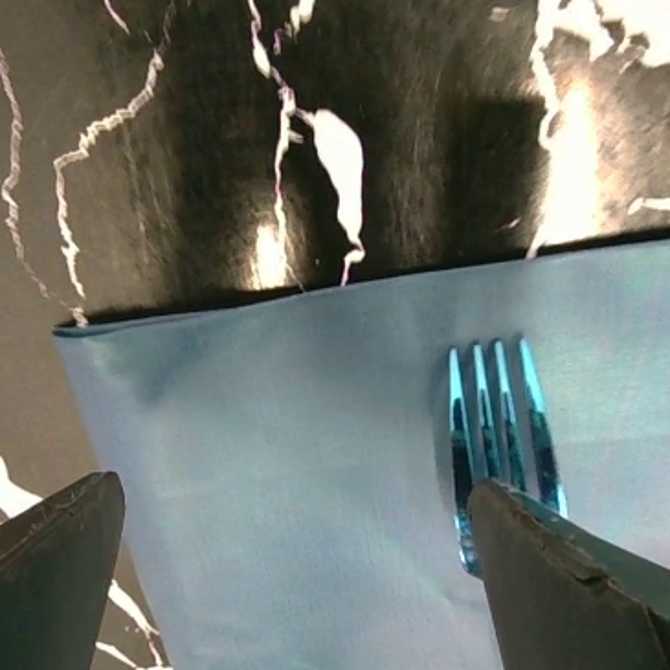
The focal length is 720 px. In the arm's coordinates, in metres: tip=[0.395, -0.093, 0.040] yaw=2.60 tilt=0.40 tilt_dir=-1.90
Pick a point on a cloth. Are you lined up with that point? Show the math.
Cloth: pixel (272, 434)
Where the gripper would land: (308, 428)
Error right in the image ≈ -0.009 m
Error up in the image ≈ -0.003 m
Image right, in the arm's axes = (cos(yaw), sin(yaw)) = (cos(2.60), sin(2.60)) = (-0.857, 0.516)
Image up, in the arm's axes = (-sin(yaw), cos(yaw)) = (-0.516, -0.857)
Move = error right * image right + error up * image up = -0.009 * (-0.857, 0.516) + (-0.003) * (-0.516, -0.857) = (0.009, -0.002) m
Target = tip + move = (0.395, -0.093) + (0.009, -0.002) = (0.404, -0.095) m
Length of the move = sqrt(0.009^2 + (-0.002)^2) = 0.009 m
Lined up (within 0.02 m)? 0.009 < 0.02, so yes
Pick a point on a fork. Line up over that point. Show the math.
Fork: pixel (483, 434)
Where the gripper would land: (308, 428)
Error right in the image ≈ 0.040 m
Error up in the image ≈ 0.005 m
Image right, in the arm's axes = (cos(yaw), sin(yaw)) = (cos(2.60), sin(2.60)) = (-0.857, 0.516)
Image up, in the arm's axes = (-sin(yaw), cos(yaw)) = (-0.516, -0.857)
Move = error right * image right + error up * image up = 0.040 * (-0.857, 0.516) + 0.005 * (-0.516, -0.857) = (-0.037, 0.016) m
Target = tip + move = (0.395, -0.093) + (-0.037, 0.016) = (0.358, -0.077) m
Length of the move = sqrt((-0.037)^2 + 0.016^2) = 0.040 m
Lined up to begin with (within 0.02 m)? 0.040 >= 0.02, so no
